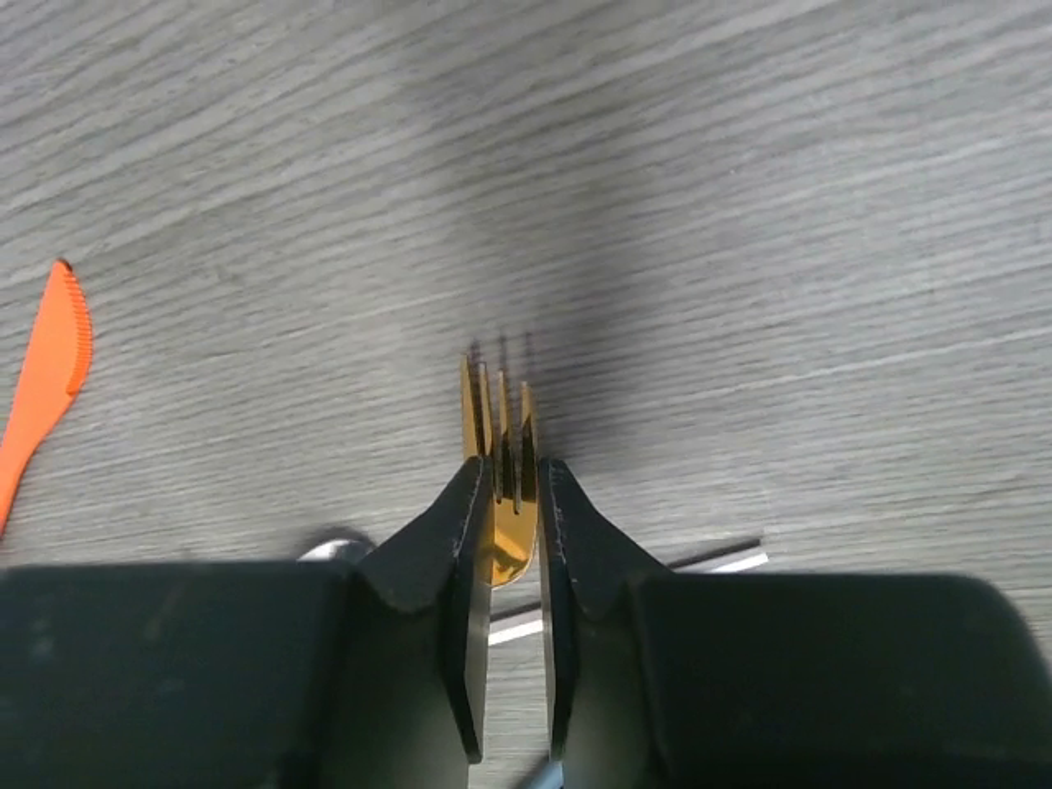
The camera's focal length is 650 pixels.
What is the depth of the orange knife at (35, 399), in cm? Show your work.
True size ≈ 1.4 cm
Edge pixels: (15, 394), (66, 408)
Size in the image = √((66 − 15)² + (408 − 394)²) = 53 px
Depth = focal length × true size ÷ size in the image = 650 × 1.4 ÷ 53 = 17.2 cm
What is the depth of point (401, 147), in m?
0.120
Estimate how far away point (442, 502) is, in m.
0.112
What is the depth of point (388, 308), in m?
0.138
